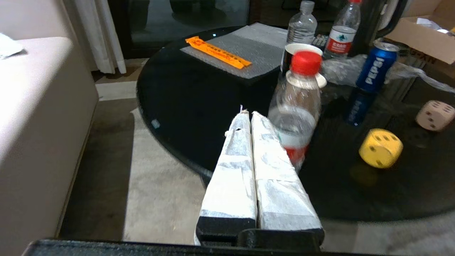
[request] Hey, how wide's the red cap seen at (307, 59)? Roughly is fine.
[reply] 3 cm
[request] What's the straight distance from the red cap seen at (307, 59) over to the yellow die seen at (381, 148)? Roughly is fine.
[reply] 25 cm
